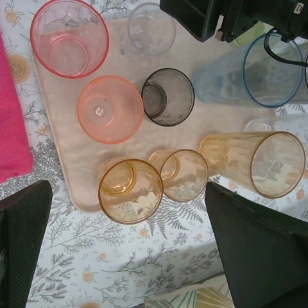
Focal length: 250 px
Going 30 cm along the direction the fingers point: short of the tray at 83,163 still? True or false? False
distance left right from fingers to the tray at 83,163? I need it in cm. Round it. Left 7 cm
